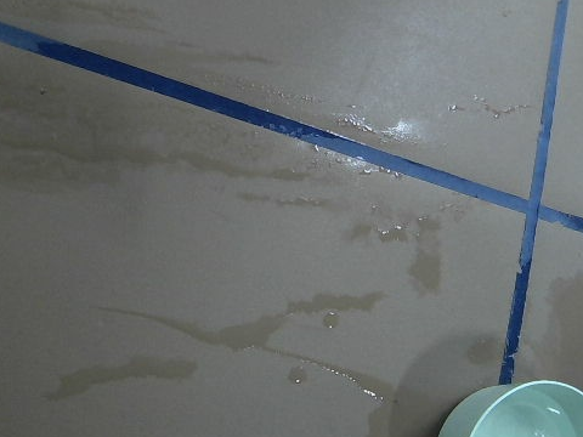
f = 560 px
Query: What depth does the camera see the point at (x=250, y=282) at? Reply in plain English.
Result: About 323 mm.
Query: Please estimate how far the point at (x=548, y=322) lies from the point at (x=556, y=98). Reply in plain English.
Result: 160 mm or so.
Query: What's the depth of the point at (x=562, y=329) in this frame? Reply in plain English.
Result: About 389 mm.
